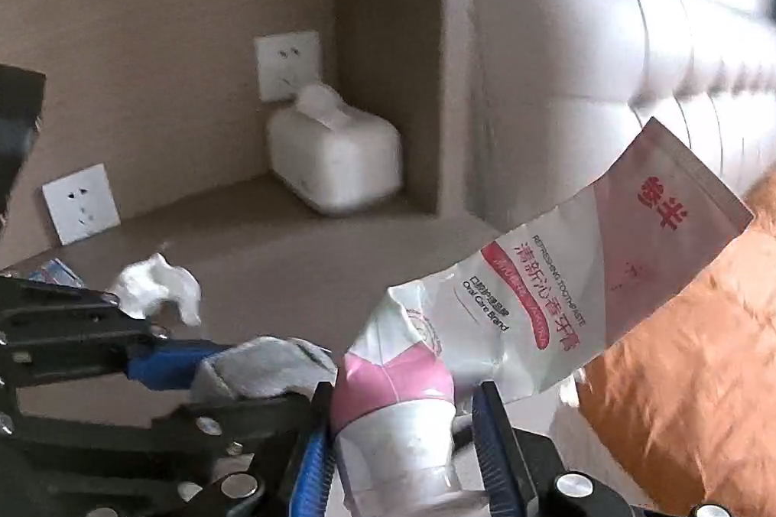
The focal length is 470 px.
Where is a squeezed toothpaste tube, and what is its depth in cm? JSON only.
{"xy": [524, 311], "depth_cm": 13.3}
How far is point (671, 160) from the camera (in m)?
0.123
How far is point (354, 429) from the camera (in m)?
0.097
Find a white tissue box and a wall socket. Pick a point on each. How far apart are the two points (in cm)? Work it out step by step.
White tissue box: at (342, 167), depth ≈ 47.5 cm
Wall socket: at (79, 201), depth ≈ 46.4 cm
Difference across the image ≈ 33.1 cm
Depth difference = 47.5 - 46.4 = 1.1 cm
Straight-line distance = sqrt(difference across the image^2 + depth difference^2) = sqrt(33.1^2 + 1.1^2) = 33.1 cm
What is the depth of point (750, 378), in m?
0.628
